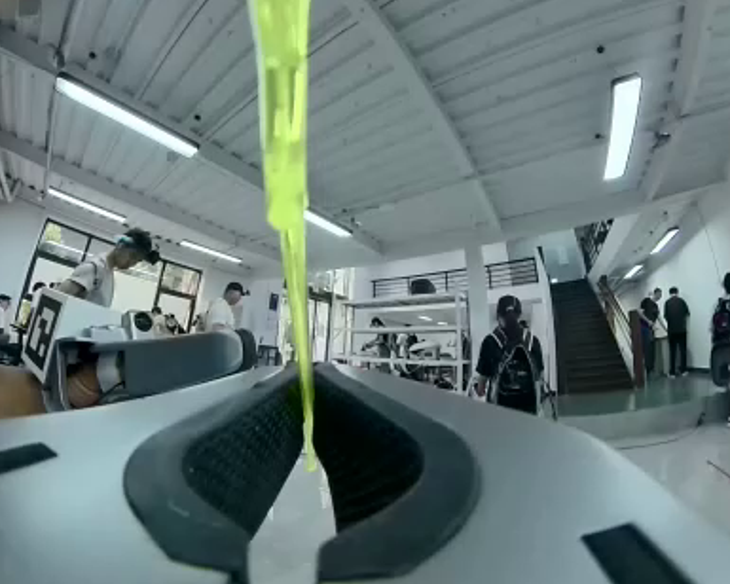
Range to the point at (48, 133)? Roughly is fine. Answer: 1.8 m
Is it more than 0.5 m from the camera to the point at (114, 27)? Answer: yes
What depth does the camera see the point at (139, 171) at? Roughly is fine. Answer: 2.7 m
